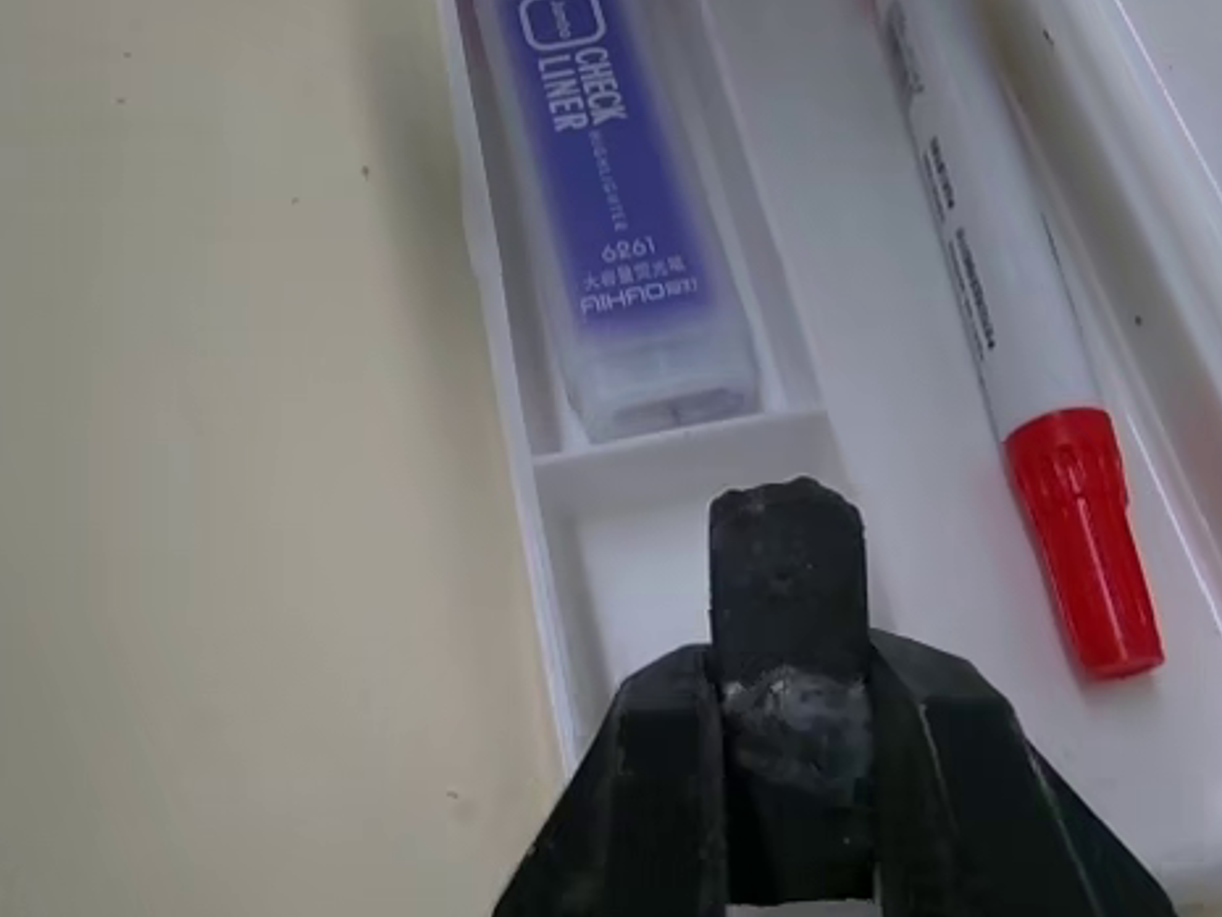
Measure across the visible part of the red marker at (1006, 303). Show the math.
Real span ≈ 1.4 cm
Opposite edges: (965, 316), (1066, 286)
Apparent span = √((1066 - 965)² + (316 - 286)²) = 105 px
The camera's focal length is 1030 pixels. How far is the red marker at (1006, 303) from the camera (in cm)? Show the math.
Depth = focal length · real span / apparent span = 1030 · 1.4 / 105 = 13.7 cm
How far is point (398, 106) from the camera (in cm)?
16.9
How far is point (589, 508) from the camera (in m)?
0.14
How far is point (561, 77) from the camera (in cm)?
14.7
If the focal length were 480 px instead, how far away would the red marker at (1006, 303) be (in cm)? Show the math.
Depth = focal length · real span / apparent span = 480 · 1.4 / 105 = 6.4 cm
